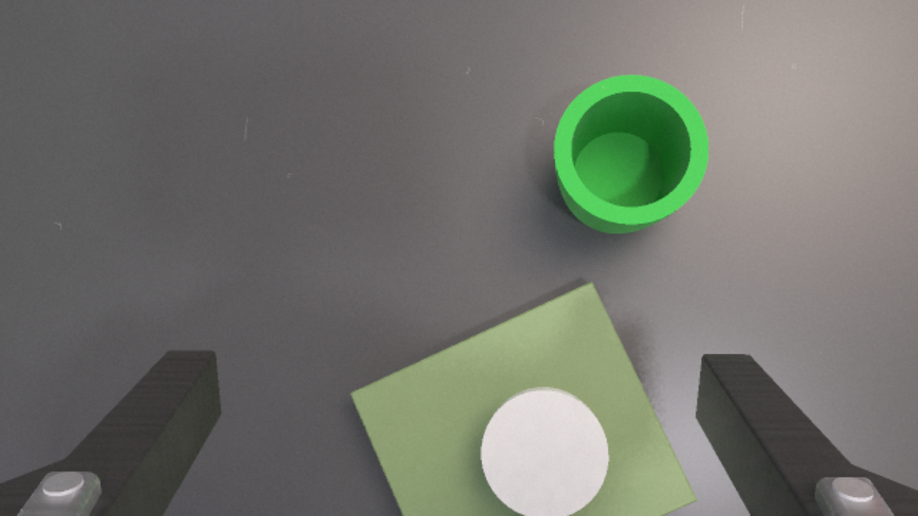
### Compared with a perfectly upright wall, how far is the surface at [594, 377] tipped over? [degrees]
90°

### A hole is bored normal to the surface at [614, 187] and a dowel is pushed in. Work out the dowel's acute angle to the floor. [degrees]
90°

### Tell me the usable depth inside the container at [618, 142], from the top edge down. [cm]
3.4 cm

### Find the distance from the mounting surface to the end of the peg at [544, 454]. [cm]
1.5 cm

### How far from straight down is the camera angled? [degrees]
8°

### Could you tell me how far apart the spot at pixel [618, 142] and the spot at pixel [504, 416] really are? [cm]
8.9 cm

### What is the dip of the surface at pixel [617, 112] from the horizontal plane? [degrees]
87°

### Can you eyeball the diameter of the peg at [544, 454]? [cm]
3.3 cm

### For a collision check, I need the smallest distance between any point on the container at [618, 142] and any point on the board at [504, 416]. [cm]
1.5 cm

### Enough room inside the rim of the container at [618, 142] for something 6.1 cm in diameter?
no

